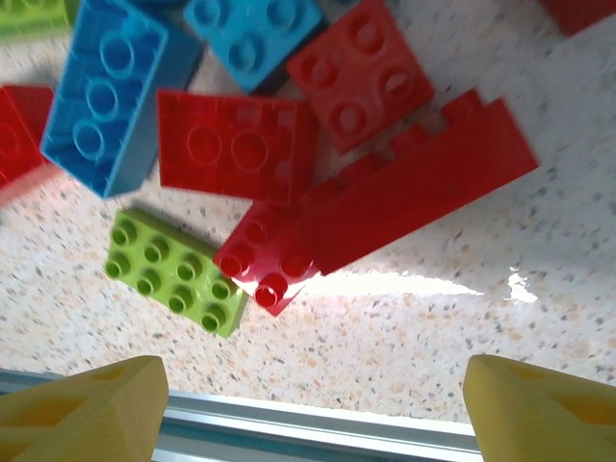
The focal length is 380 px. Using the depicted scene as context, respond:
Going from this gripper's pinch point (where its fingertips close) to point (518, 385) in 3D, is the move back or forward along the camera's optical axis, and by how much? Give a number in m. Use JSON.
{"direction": "back", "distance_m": 0.021}

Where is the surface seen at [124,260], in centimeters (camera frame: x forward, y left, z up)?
(15.8, 7.8, -1.1)

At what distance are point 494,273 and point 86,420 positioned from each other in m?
0.122

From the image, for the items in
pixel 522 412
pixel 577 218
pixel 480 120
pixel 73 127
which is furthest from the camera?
pixel 73 127

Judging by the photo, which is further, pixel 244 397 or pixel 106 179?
pixel 244 397

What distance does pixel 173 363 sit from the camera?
0.183 m

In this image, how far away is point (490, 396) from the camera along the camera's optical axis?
3.21 inches

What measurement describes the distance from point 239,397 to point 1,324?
148mm

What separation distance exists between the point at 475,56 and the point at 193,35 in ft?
0.312

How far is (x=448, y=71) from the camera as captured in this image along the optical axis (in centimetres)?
11.5

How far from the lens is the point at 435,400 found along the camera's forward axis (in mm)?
149

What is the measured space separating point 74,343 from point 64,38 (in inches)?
5.83

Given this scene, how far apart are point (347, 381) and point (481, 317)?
2.38 inches

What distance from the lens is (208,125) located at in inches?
4.72

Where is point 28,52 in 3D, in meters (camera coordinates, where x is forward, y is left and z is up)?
(0.155, 0.117, 0.076)

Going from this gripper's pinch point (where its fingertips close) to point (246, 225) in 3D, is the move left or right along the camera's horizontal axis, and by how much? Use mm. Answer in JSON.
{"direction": "left", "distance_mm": 22}

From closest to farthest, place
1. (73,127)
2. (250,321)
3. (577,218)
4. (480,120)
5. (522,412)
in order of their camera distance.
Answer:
(522,412) < (480,120) < (577,218) < (73,127) < (250,321)

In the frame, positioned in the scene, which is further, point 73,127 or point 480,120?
point 73,127

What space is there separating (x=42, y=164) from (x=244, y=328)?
10.4 centimetres

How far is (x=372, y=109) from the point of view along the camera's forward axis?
0.349 ft

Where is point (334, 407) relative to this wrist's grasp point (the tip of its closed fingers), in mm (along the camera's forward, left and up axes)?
(70, -9, -40)

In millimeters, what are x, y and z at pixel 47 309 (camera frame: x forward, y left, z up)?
(198, 139, -40)

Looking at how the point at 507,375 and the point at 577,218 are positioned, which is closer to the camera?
the point at 507,375

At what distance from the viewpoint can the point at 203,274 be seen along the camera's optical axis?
15.0cm

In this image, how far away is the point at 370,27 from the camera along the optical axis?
103mm

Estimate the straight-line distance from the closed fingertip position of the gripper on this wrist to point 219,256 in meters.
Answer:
0.057

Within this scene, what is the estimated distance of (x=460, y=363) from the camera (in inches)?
5.56
